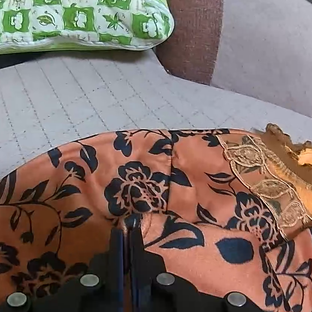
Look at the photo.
Is the camera closer to the surface at (198, 10) than to the surface at (261, 97)? Reply YES or NO. YES.
How far away does the surface at (272, 68) sit from the point where this was shot? Round it. 14 inches.
Which sits in front relative to the camera, the surface at (2, 89) or the surface at (35, 173)? The surface at (35, 173).
What's the 3D distance the surface at (221, 3) to the surface at (261, 97)? Round it. 7 inches.
Tell me the distance from the viewpoint to the surface at (52, 55). Round it. 13 inches.
How far off is the surface at (2, 89) from the surface at (52, 55)? Round it. 4 inches.
What distance is the surface at (221, 3) from the camera at? Round it. 13 inches.
Could you work out the distance between the surface at (198, 10) and the surface at (272, 68)? Round it. 7 inches.
